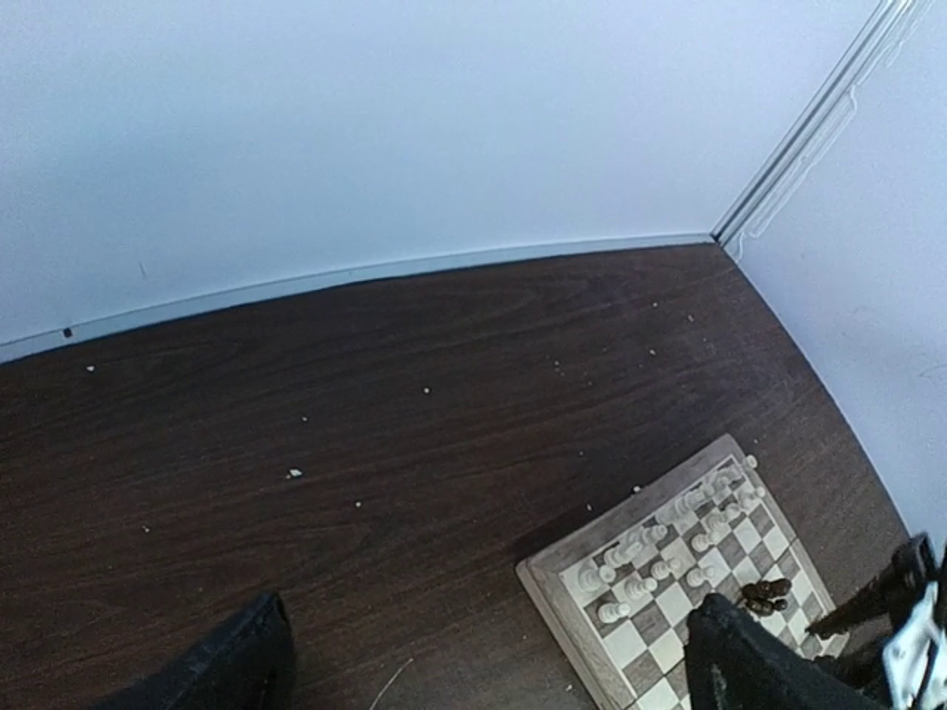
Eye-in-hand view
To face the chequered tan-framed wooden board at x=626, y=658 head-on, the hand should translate 10.5 centimetres to the right and 25.3 centimetres down.
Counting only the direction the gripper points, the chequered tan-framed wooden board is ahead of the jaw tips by 14.8 centimetres.
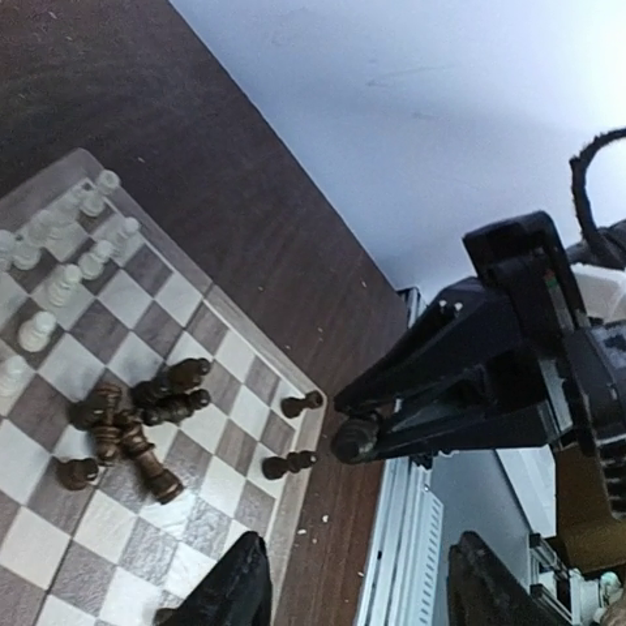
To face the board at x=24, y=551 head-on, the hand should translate 15.2 centimetres to the left and 6.5 centimetres down.
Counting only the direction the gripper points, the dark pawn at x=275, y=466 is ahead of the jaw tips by 15.8 centimetres.
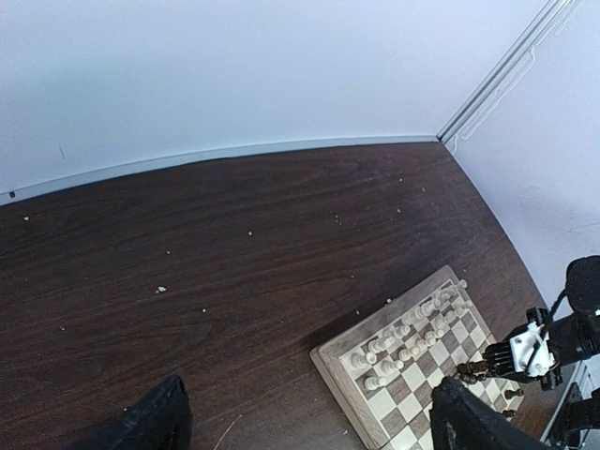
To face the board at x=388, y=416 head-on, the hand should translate 9.2 centimetres to the right and 24.3 centimetres down.
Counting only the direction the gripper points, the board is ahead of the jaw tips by 14.4 centimetres.
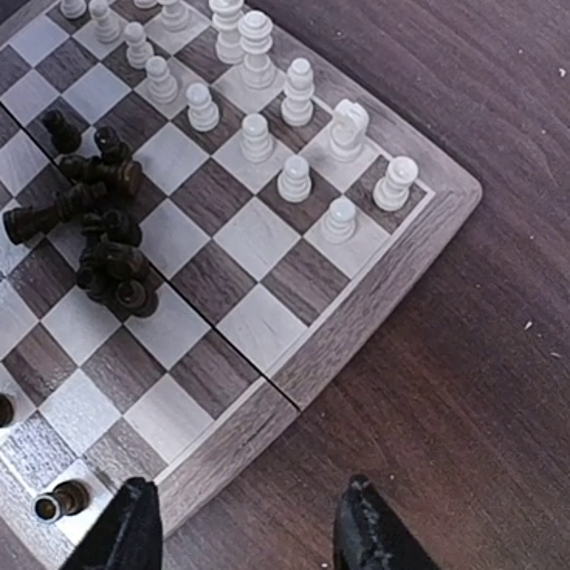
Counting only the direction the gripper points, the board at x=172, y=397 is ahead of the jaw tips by 11.1 centimetres.
